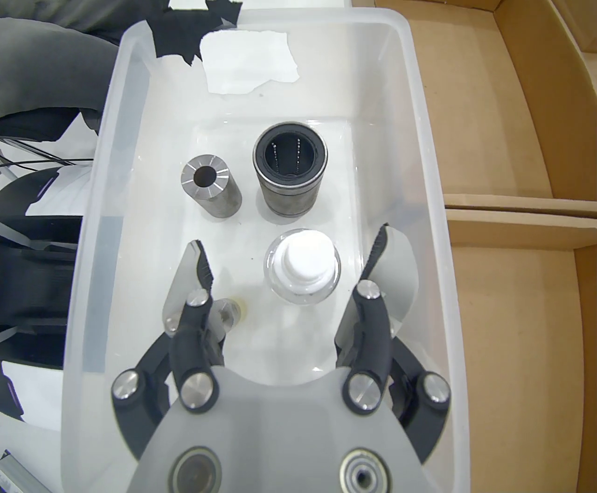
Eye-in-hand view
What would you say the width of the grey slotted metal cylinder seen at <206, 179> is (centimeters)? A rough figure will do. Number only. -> 3
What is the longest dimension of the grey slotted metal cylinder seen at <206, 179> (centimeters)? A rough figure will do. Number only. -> 6
